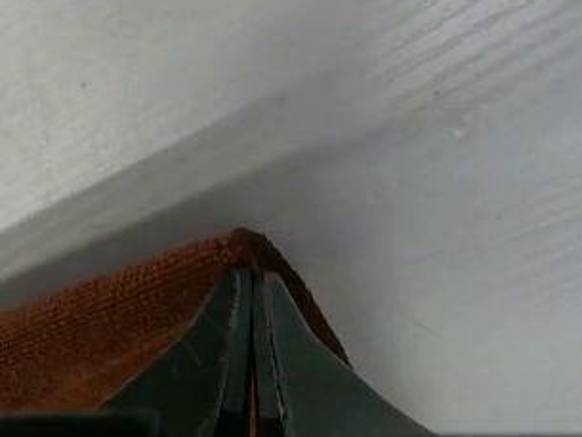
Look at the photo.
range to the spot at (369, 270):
0.187 metres
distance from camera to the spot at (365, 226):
0.182 metres
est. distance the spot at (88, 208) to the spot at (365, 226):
0.067 metres
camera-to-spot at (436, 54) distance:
0.161 metres
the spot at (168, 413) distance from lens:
0.080 metres
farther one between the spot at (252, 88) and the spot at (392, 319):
the spot at (392, 319)
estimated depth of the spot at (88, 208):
0.182 metres
